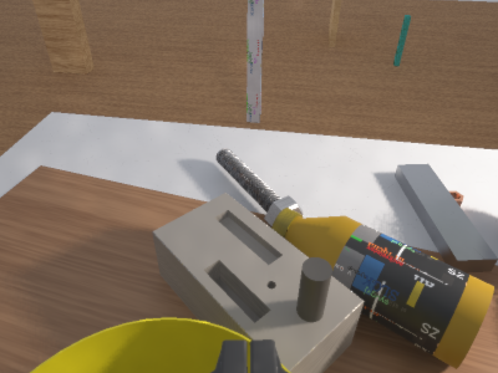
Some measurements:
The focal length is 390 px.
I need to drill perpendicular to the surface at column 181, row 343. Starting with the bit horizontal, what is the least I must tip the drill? 14°
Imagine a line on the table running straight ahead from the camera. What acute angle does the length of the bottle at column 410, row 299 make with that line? 53°
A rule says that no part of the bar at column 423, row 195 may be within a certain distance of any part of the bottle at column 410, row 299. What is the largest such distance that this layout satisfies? 4 cm
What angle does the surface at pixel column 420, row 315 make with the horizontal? 60°
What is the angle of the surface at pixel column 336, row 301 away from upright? 90°
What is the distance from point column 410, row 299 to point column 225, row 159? 23 cm
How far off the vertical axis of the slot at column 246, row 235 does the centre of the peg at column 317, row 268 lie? 7 cm
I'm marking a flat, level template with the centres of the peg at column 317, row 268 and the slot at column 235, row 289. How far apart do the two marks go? 5 cm
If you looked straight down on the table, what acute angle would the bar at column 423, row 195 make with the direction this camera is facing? 4°
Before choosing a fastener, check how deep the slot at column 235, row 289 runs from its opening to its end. 2 cm
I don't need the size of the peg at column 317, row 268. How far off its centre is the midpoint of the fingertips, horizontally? 8 cm
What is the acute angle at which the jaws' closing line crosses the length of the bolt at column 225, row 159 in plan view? 58°
